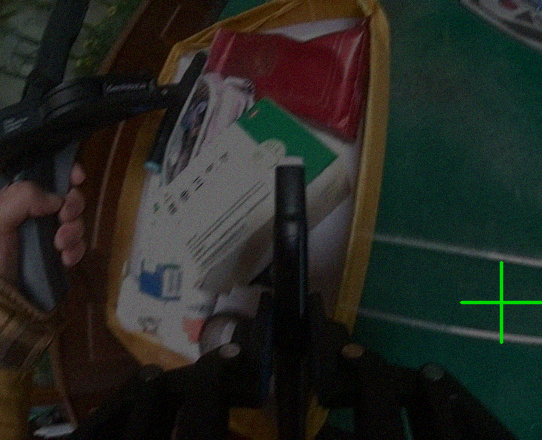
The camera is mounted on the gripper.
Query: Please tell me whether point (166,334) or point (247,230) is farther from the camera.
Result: point (166,334)
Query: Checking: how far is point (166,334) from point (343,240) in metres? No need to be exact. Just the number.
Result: 0.17
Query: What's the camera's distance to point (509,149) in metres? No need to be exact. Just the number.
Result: 0.11
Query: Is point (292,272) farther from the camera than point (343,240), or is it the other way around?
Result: point (343,240)
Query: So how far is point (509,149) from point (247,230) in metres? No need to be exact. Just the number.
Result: 0.17
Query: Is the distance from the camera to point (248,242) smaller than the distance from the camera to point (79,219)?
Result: Yep.
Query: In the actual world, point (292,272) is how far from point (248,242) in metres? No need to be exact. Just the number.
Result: 0.04
